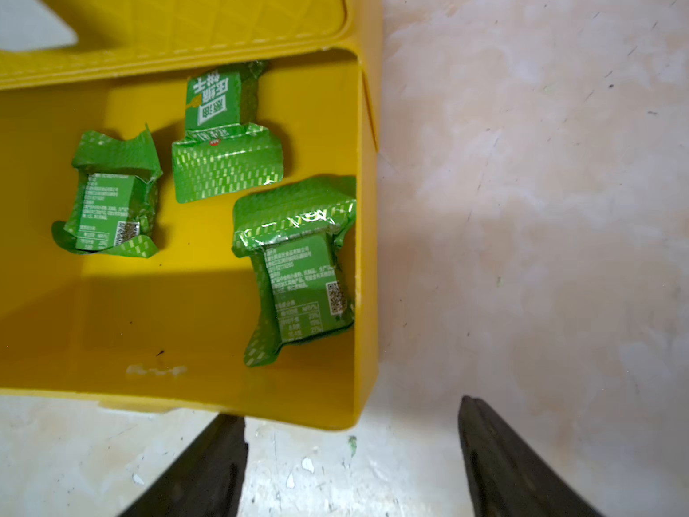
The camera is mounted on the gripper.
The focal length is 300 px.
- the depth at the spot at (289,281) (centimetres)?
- about 14.2 cm
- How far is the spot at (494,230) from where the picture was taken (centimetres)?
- about 14.7 cm
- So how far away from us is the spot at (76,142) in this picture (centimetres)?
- about 18.4 cm
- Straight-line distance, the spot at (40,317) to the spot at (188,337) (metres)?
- about 0.079 m
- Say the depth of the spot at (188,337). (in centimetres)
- about 17.2 cm
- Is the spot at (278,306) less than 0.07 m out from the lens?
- no
